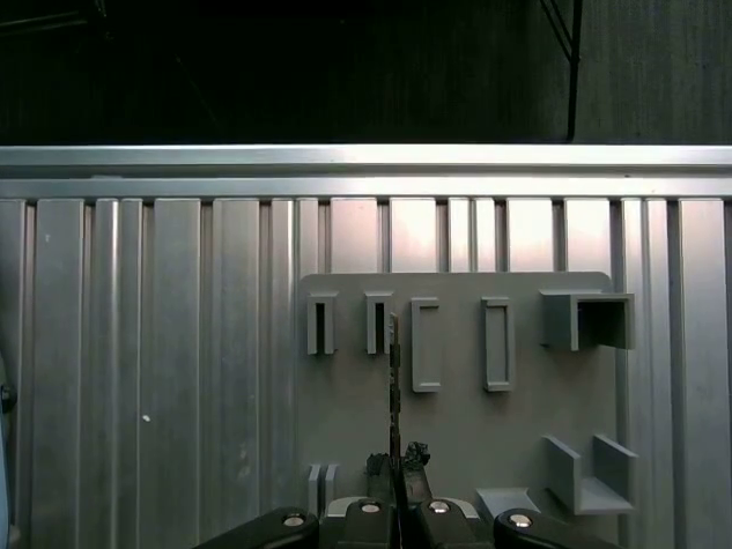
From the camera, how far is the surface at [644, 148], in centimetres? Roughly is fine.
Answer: 31 cm.
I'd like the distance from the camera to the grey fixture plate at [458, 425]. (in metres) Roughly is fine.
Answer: 0.30 m.
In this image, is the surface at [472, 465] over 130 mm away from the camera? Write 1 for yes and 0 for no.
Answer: 1
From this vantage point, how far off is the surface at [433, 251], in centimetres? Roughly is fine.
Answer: 31 cm.
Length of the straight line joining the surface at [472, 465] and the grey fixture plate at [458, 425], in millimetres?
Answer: 27 mm.
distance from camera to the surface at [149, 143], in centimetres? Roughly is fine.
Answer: 113 cm.
